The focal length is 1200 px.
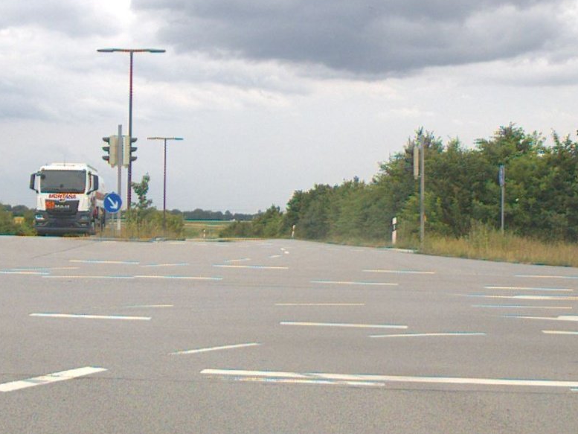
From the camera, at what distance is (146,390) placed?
923 centimetres

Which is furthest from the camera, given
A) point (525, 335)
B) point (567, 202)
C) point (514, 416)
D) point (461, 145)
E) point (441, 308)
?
point (461, 145)

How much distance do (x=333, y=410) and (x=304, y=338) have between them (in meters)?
3.93

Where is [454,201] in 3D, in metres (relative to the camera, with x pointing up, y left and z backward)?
(0.54, -6.01, -44.07)

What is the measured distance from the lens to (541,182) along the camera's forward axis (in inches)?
1734

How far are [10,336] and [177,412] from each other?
4208mm

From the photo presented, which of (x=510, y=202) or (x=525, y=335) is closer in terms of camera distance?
(x=525, y=335)

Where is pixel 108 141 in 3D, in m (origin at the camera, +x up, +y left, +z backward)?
(2.37, 5.94, -39.39)

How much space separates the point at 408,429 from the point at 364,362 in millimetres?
2914

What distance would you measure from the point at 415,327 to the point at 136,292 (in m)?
5.12

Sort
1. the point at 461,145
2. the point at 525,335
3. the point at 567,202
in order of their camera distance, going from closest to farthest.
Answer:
the point at 525,335 < the point at 567,202 < the point at 461,145

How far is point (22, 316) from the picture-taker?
13.8 m

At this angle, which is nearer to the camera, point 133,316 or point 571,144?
point 133,316

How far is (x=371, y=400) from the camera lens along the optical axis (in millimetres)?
9010

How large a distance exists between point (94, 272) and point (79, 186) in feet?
105

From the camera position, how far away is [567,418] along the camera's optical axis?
338 inches

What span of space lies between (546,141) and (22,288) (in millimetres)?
30739

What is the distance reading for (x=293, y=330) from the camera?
1327cm

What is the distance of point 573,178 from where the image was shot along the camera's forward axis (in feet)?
149

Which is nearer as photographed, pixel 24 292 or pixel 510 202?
pixel 24 292

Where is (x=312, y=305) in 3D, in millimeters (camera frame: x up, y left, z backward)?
(-1119, -302, -15991)

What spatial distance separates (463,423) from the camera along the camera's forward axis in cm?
830

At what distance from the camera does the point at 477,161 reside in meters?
45.1
